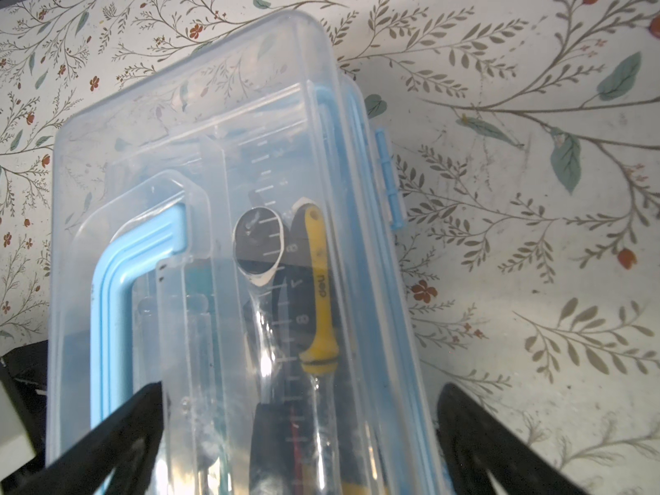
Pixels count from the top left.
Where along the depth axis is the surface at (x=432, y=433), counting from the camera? About 12.3 centimeters
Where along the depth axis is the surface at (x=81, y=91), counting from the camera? About 30.2 centimeters
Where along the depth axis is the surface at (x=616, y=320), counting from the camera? About 17.2 centimeters
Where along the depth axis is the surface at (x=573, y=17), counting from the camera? About 19.4 centimeters
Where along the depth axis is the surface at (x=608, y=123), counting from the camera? About 18.3 centimeters
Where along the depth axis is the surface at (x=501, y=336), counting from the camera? About 18.3 centimeters
